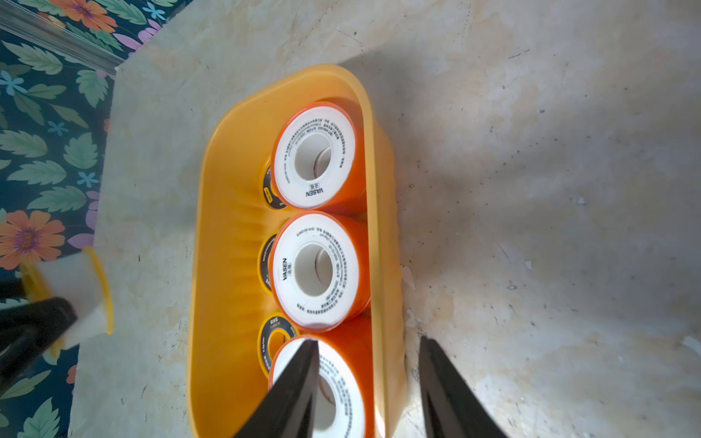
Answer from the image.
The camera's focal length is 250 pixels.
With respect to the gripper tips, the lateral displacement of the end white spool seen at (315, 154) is 3.3 cm left.
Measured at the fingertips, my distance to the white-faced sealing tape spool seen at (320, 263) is 7.5 cm.
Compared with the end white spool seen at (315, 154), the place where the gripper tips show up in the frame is lower.
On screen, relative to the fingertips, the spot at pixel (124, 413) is lower.
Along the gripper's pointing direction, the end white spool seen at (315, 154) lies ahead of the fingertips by 11.5 cm.
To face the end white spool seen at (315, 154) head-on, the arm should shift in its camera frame up.
